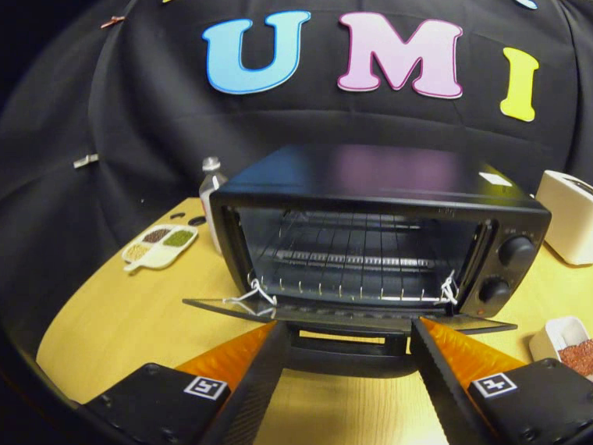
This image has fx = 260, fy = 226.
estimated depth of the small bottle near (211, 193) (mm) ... 242
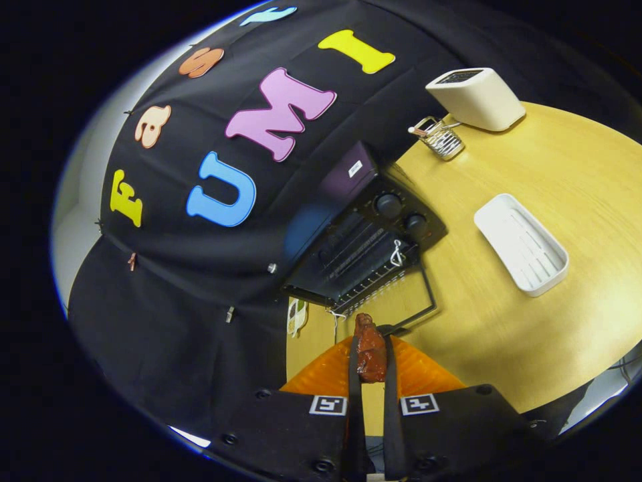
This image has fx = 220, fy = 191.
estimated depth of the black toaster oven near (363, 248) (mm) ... 489
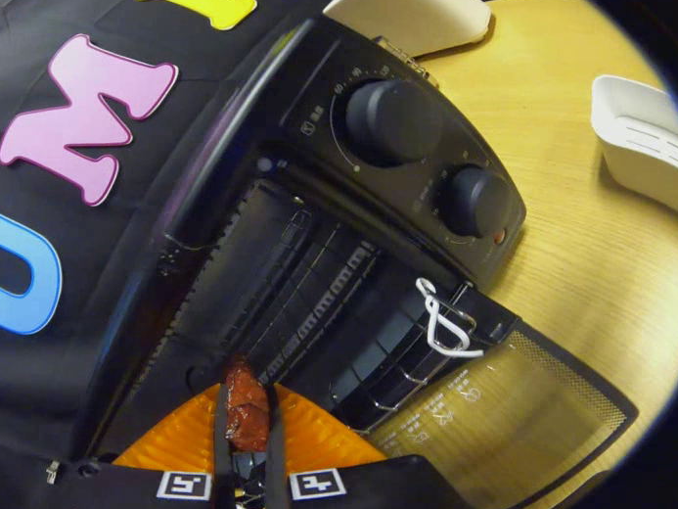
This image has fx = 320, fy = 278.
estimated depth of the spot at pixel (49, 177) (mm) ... 437
